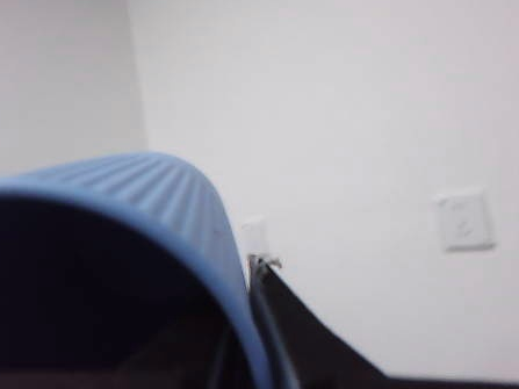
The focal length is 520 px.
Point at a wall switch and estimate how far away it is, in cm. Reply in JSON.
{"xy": [462, 210], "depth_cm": 88.7}
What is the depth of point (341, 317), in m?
1.107
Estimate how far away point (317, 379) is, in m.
0.077
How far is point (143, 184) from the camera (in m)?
0.117
